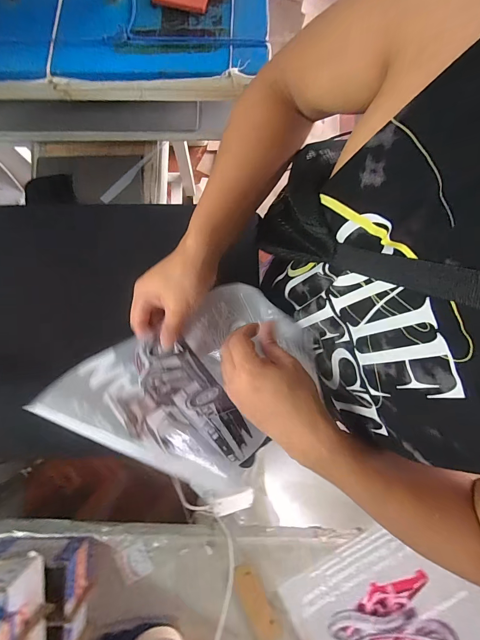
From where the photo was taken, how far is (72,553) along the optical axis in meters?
0.55

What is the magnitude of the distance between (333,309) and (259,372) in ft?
0.29

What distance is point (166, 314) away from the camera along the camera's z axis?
347 millimetres

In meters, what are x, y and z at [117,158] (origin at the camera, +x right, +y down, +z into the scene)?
(-0.260, -0.345, 0.631)

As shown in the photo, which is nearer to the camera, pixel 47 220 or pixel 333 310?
pixel 333 310

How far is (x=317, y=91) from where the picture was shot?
277 mm

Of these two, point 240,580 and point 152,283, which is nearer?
point 152,283

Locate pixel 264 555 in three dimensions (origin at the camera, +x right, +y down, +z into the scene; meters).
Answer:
(0.042, 0.420, 0.611)

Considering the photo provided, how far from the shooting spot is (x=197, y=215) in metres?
0.33

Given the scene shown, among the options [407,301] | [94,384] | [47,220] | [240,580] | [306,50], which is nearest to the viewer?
[407,301]

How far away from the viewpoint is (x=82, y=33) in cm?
40.8

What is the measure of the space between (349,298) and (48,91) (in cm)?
52.6

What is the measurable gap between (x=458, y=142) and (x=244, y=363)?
22.5 centimetres

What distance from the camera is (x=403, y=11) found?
0.18 m

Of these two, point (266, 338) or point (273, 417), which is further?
point (266, 338)

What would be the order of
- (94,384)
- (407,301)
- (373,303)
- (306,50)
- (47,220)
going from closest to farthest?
(407,301) → (373,303) → (306,50) → (94,384) → (47,220)

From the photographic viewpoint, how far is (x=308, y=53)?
0.27m

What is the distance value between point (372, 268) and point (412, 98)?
11.0 cm

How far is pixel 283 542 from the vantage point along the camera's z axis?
0.62 meters

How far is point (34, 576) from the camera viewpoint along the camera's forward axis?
504 millimetres

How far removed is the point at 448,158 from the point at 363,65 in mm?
117

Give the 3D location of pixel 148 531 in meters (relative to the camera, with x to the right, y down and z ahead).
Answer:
(-0.175, 0.393, 0.624)

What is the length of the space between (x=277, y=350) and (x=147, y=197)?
47.2 centimetres
